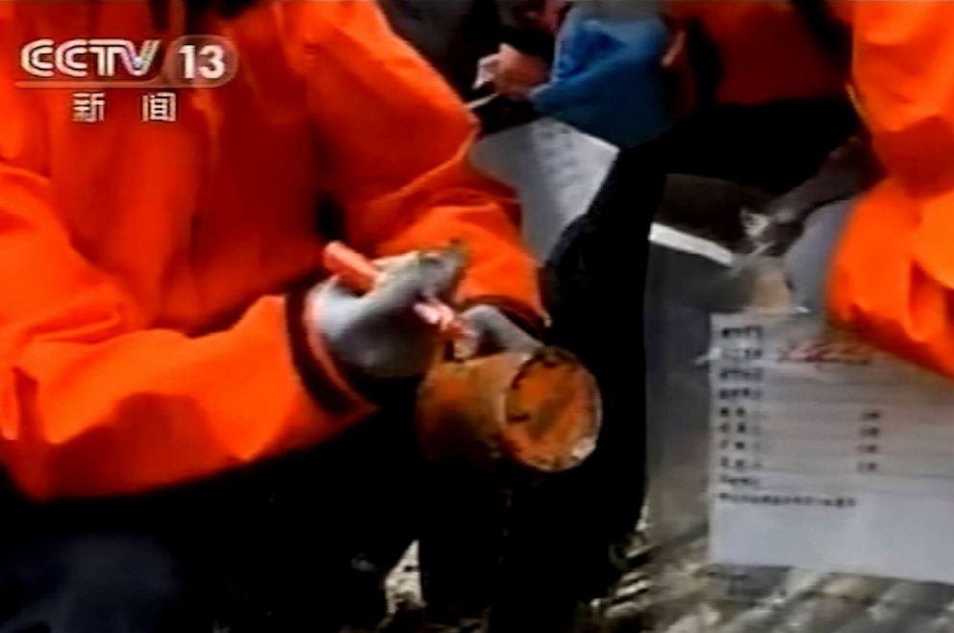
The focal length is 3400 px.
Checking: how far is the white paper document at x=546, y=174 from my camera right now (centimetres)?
368cm, roughly.
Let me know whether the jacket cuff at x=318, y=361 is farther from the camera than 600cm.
No
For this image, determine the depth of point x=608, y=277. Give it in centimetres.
Estimated at 365cm.
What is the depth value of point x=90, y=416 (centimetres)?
Maybe 319cm.
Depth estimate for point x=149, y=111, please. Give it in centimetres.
Close to 337cm.
